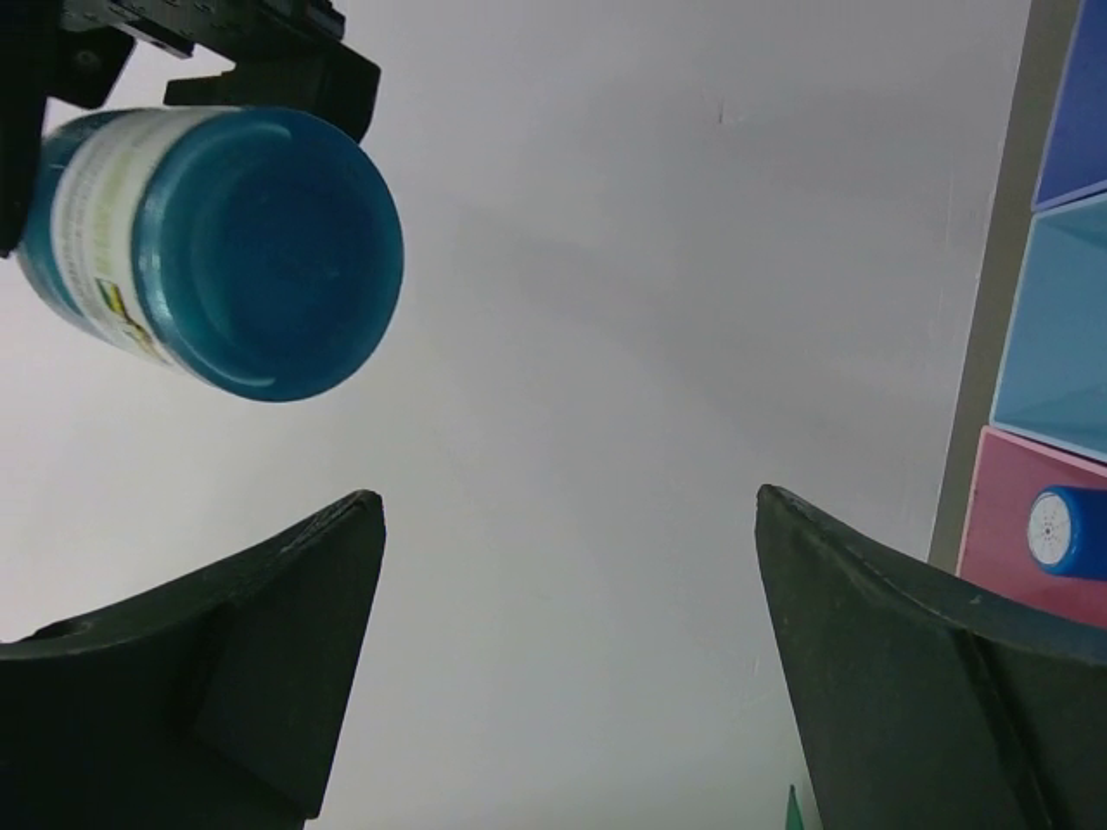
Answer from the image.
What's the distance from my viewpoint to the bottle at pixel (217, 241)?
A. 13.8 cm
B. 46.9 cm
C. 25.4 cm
A.
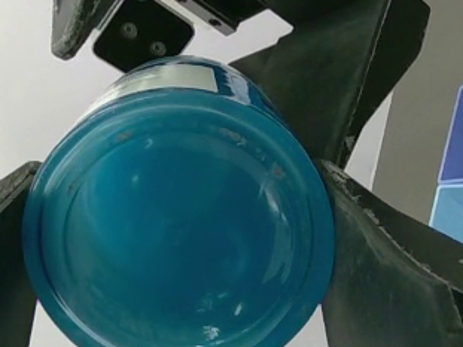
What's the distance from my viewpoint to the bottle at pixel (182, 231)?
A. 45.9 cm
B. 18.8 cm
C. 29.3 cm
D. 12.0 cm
D.
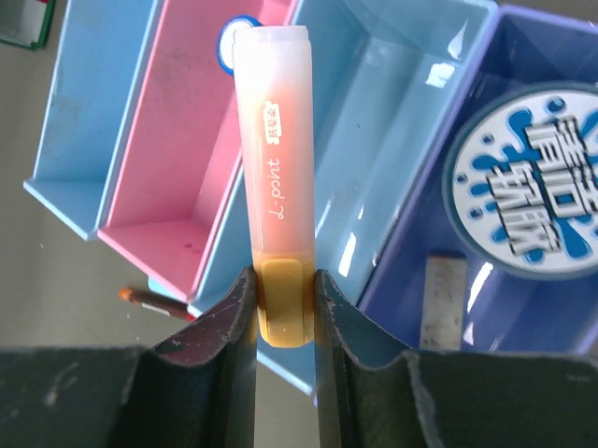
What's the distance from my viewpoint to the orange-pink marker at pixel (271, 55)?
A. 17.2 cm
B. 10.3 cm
B.
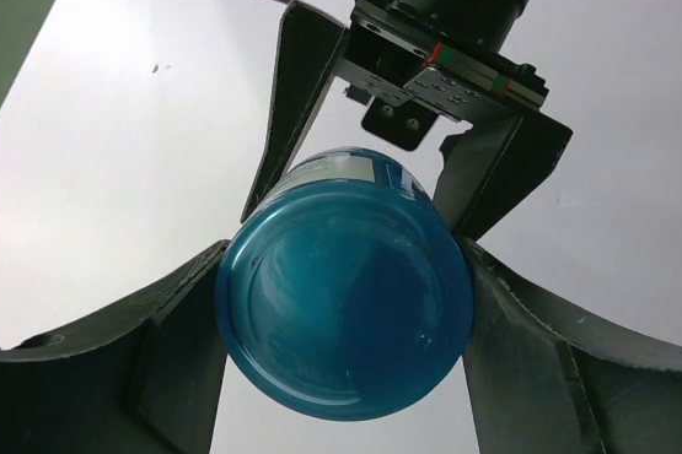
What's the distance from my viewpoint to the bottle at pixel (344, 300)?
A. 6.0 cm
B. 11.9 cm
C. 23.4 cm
B.
